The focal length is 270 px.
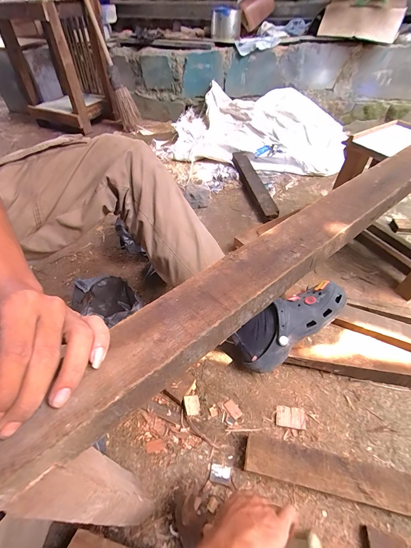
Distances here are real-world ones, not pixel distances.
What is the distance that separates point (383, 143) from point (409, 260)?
1.101 ft

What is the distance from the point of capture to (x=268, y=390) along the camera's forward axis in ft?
1.923

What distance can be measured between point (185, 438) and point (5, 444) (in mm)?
438

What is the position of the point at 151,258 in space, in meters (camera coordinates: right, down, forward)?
(-0.107, -0.030, 0.526)

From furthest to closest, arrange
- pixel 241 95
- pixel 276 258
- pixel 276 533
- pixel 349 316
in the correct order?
pixel 241 95 > pixel 349 316 > pixel 276 533 > pixel 276 258

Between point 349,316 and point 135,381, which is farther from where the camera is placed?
point 349,316

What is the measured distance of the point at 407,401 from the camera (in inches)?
22.45

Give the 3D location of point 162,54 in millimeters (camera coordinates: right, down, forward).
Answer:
(-228, -1159, 1421)

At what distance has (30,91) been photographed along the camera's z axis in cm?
157.2

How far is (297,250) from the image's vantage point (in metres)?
0.296

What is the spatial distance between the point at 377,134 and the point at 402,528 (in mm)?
853

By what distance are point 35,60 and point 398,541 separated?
94.69 inches

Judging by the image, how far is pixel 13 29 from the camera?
139.7 cm

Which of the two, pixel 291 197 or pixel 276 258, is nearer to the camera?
pixel 276 258

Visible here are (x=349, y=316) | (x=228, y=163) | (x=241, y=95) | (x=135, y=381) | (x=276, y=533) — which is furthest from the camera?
(x=241, y=95)

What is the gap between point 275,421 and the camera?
546 mm

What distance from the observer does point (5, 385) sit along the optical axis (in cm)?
16.3

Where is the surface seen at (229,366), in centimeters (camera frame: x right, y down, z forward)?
(5.4, 21.3, 62.4)

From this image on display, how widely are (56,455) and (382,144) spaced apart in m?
0.967

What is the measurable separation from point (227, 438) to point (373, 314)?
0.449m

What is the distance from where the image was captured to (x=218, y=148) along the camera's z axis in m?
1.291

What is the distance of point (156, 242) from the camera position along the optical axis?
0.499 m
